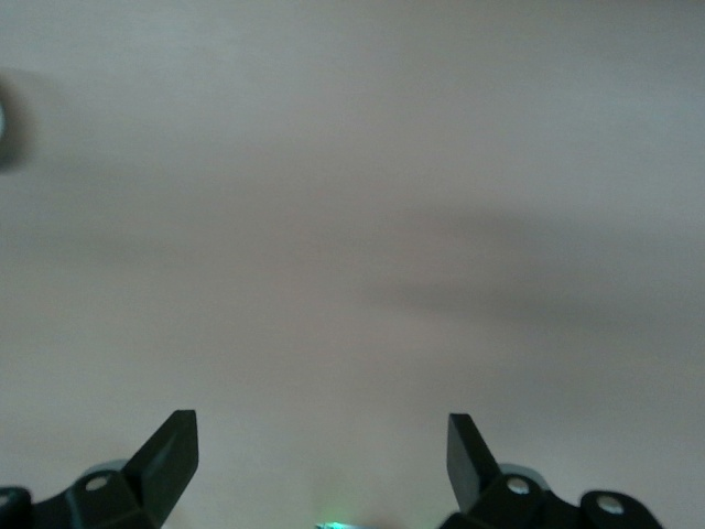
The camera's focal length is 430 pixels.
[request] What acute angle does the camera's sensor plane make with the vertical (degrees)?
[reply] 72
